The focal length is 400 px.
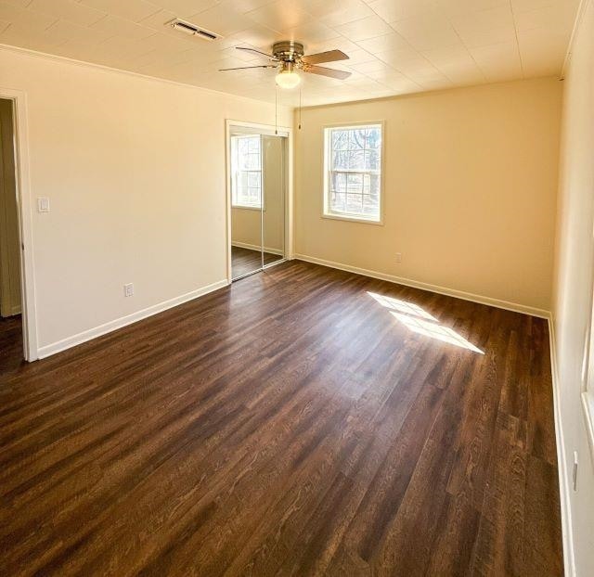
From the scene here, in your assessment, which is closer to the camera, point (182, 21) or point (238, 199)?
point (182, 21)

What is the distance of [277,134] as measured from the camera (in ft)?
20.1

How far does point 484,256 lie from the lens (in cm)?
485

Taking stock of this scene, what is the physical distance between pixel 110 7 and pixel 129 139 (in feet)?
5.72

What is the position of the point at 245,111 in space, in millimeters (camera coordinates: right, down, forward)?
(-699, -2398, 5430)

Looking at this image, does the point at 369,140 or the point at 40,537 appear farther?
the point at 369,140

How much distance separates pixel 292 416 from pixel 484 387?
1519 millimetres

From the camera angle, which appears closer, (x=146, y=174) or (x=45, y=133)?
(x=45, y=133)

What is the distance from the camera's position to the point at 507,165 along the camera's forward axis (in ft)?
14.8

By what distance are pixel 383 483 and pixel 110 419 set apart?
1.81 metres

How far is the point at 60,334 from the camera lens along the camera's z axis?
3.69 meters

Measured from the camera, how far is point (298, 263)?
22.2 ft

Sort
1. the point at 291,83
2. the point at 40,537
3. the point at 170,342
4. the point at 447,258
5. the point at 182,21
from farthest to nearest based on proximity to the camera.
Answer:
the point at 447,258 → the point at 170,342 → the point at 291,83 → the point at 182,21 → the point at 40,537

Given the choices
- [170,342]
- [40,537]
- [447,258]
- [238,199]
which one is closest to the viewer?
[40,537]

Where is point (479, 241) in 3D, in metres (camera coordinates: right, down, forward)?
(2.21, -0.57, 4.86)

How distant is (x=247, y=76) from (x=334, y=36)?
4.98ft

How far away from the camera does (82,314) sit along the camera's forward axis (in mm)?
3854

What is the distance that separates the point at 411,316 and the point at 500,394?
5.45 feet

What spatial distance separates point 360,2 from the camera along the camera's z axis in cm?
231

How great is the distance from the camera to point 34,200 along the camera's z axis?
3.34 meters

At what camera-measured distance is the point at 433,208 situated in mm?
5188

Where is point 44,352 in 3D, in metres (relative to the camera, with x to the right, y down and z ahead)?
(-2.24, 0.57, 3.55)

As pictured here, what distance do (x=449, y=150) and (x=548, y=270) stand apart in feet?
5.92
